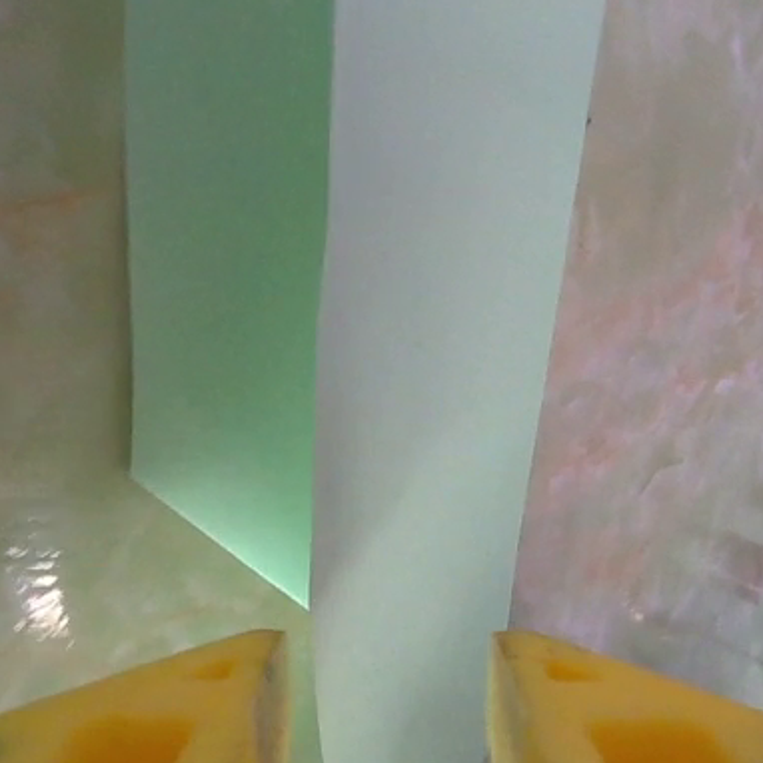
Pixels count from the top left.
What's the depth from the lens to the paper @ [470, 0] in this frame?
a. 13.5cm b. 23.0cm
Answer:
a
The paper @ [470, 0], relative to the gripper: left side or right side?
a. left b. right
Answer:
b
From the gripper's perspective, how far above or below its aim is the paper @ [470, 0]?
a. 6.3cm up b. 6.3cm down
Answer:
a
